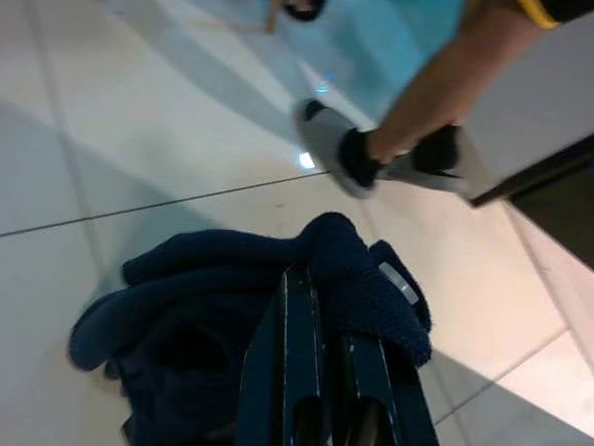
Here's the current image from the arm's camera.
i need the depth for the spot at (185, 123)
A: 43.5 centimetres
B: 86.6 centimetres
C: 21.9 centimetres
D: 172.5 centimetres
B: 86.6 centimetres
Camera distance of the spot at (299, 94)?
A: 103.8 centimetres
B: 65.5 centimetres
A: 103.8 centimetres
Tell me the distance from the viewpoint to the spot at (471, 408).
A: 173.7 centimetres
B: 92.9 centimetres
B: 92.9 centimetres
Looking from the camera, how much further away is the spot at (169, 194) than the spot at (261, 392)?
A: 73.3 centimetres
B: 33.6 centimetres
A: 73.3 centimetres
